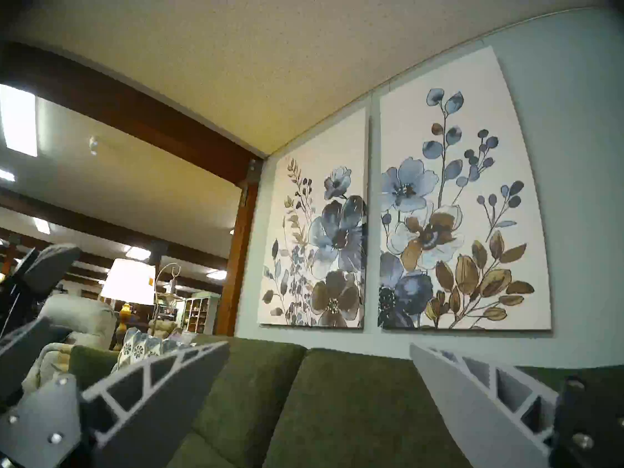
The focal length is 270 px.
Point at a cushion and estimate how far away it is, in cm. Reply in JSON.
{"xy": [239, 416], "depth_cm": 92.7}
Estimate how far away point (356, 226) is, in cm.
131.3
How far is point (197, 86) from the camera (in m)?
1.577
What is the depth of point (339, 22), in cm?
114.3
